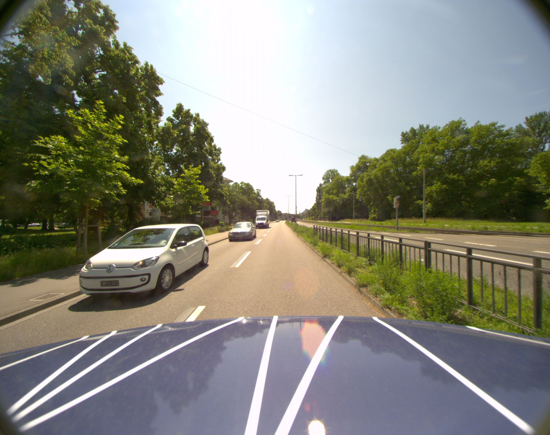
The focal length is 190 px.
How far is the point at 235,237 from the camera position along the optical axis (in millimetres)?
14257

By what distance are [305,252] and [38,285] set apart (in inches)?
341

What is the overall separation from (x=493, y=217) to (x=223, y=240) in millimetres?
57662

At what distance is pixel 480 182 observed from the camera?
4575cm

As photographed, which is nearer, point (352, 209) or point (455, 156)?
point (455, 156)

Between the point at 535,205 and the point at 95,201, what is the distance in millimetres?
63742

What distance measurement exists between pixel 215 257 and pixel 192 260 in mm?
3217

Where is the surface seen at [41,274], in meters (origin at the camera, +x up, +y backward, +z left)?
(-1.61, -5.66, 6.88)

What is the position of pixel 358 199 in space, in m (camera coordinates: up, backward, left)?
(7.73, -75.13, -32.17)

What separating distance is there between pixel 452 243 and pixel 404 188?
144ft

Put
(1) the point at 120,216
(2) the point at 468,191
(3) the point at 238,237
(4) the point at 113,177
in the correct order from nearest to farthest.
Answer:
(4) the point at 113,177, (3) the point at 238,237, (1) the point at 120,216, (2) the point at 468,191

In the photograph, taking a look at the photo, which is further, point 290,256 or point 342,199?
point 342,199

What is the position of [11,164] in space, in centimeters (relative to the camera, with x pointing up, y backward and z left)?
(326, -1154, 1581)

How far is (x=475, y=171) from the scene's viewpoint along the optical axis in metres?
39.4

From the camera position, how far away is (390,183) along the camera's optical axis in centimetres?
5291

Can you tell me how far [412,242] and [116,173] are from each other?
1655 cm

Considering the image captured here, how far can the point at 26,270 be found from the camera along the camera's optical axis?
5554mm

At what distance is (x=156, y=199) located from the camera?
16.4 metres

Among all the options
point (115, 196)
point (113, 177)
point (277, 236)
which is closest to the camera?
point (113, 177)

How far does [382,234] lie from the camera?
1827cm

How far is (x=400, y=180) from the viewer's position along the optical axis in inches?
2005

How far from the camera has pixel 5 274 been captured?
5120 millimetres

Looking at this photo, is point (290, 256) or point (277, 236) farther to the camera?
point (277, 236)
